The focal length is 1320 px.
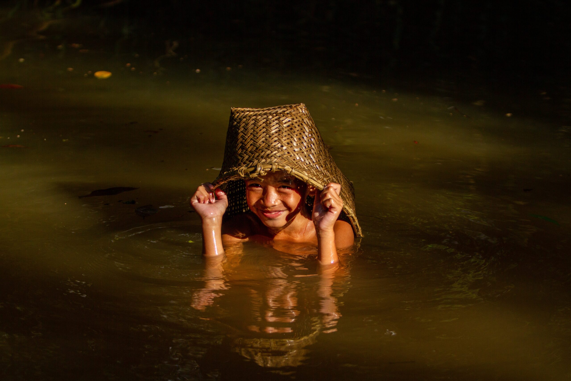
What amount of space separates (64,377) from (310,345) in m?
1.02

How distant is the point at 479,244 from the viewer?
24.3 feet

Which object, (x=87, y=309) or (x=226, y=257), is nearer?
(x=87, y=309)

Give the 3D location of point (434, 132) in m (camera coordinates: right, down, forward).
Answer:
(1.36, -0.53, 12.13)

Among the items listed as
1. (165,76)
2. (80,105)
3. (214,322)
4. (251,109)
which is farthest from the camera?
(165,76)

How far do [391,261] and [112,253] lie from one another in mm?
1487

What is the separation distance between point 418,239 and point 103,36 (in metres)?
13.7

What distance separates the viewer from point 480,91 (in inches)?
594

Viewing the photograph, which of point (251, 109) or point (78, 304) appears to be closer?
point (78, 304)

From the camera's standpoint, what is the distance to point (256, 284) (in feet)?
21.1

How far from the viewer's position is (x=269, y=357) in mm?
5035

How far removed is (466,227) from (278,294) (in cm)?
200

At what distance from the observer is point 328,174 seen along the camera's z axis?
278 inches

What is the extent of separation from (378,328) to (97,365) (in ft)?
4.15

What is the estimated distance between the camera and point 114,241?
7391 millimetres

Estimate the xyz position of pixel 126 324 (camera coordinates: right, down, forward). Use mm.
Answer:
(-662, 559, 5508)

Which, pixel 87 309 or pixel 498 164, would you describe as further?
pixel 498 164

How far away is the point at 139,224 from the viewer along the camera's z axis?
7.91 metres

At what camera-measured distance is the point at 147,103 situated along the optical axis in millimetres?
13711

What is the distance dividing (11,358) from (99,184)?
427 centimetres

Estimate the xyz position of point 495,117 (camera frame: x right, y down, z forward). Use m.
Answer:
(2.08, -0.73, 13.12)

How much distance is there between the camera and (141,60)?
1758cm

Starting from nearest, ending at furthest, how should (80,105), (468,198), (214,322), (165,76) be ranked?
(214,322) → (468,198) → (80,105) → (165,76)
